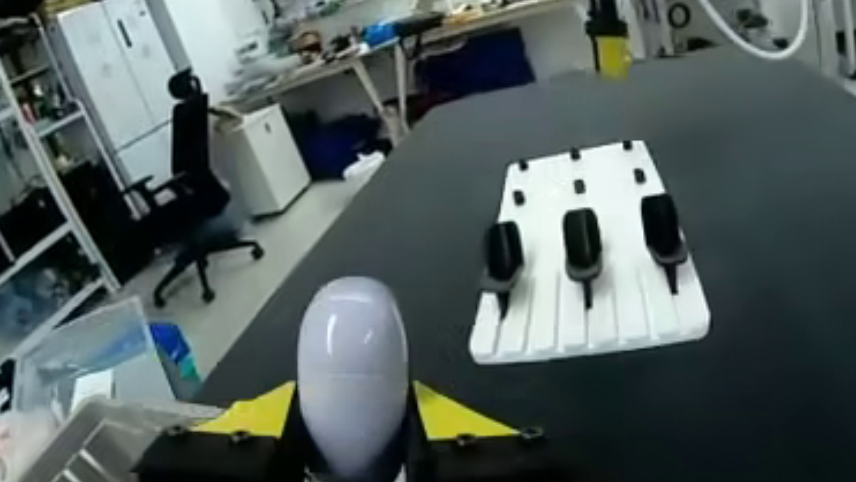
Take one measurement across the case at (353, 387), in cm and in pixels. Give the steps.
Physical size ≈ 2.3 cm
Edges: (296, 387), (409, 387)
Size in pixels = 409 − 296 = 113 px
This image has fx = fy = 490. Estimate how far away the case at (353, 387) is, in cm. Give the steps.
Distance from the camera = focal length × physical size ÷ size in pixels = 490 × 2.3 ÷ 113 = 10.0 cm
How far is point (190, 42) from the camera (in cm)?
352.6
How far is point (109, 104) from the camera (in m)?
2.987
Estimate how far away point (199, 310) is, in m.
2.308
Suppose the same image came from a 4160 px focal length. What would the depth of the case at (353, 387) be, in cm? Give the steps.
Distance from the camera = focal length × physical size ÷ size in pixels = 4160 × 2.3 ÷ 113 = 84.7 cm
